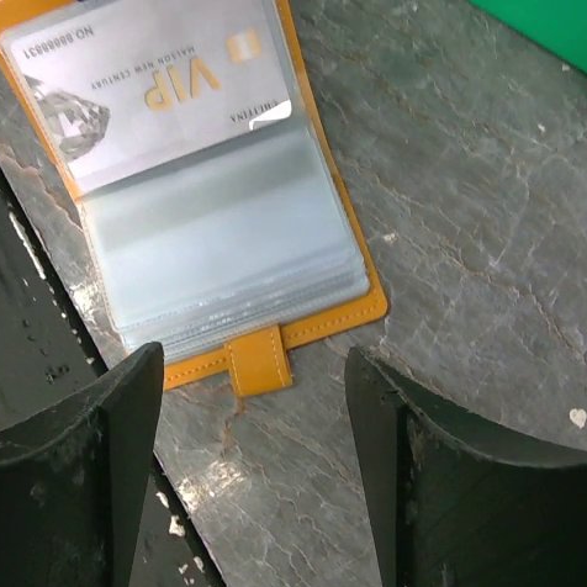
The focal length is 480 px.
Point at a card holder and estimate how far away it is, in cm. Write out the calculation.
Pixel: (229, 252)
Opposite edges: (82, 214), (315, 106)
Apparent size = √((315 − 82)² + (214 − 106)²) = 257 px
True size ≈ 10.1 cm
Distance from the camera = focal length × true size / apparent size = 480 × 10.1 / 257 = 18.9 cm
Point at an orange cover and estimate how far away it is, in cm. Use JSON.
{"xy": [254, 360], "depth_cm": 18.5}
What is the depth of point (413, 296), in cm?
18.9
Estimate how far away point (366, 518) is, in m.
0.186
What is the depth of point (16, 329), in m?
0.199
